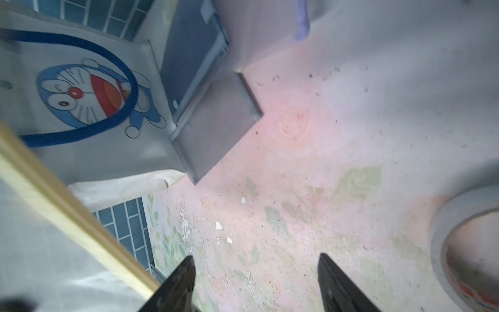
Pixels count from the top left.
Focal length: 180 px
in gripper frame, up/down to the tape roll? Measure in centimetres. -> down: 4.2
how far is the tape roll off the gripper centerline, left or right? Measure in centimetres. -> right: 14.5
